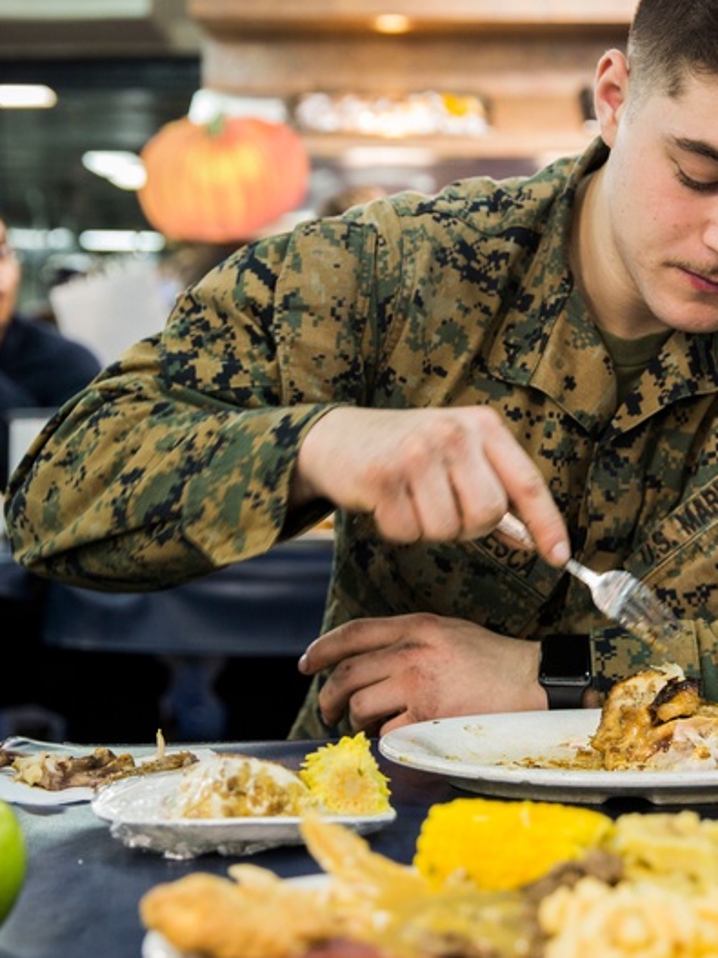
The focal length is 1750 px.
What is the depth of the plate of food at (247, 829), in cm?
116.9
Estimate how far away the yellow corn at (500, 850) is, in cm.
94.1
